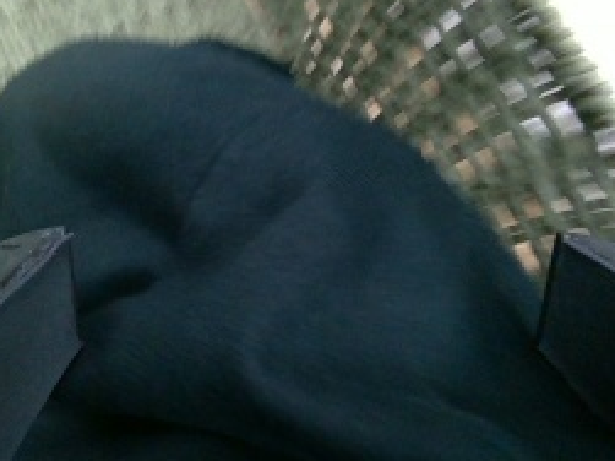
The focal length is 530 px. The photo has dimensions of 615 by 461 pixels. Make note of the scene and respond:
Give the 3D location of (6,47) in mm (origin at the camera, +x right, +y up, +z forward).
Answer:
(-120, 73, 200)

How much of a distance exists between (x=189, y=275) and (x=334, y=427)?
36 millimetres

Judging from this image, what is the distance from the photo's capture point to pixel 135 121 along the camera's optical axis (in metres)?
0.101

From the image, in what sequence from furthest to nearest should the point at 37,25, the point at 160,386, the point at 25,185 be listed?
the point at 37,25
the point at 25,185
the point at 160,386

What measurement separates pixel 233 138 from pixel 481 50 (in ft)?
0.255

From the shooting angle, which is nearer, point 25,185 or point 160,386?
point 160,386

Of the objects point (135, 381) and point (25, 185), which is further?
point (25, 185)

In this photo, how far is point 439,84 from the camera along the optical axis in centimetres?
15.9

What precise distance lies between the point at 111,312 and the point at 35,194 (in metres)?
0.035

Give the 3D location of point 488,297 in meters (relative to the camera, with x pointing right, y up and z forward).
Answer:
(0.033, -0.013, 0.103)

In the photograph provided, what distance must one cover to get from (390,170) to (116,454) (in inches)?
2.93

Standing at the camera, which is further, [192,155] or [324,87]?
[324,87]

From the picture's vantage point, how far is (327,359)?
0.287 feet

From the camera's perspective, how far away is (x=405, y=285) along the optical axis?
0.096 m

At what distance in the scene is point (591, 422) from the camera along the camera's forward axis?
90mm

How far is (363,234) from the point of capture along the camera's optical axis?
0.100m

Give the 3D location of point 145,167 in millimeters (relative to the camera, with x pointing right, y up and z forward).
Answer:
(-31, 12, 99)

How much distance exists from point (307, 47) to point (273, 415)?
0.527 ft

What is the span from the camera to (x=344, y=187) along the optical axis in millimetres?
103

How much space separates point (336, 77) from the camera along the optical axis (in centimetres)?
20.0

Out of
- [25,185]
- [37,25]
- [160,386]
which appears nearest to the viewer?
[160,386]

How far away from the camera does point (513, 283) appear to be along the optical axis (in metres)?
0.107
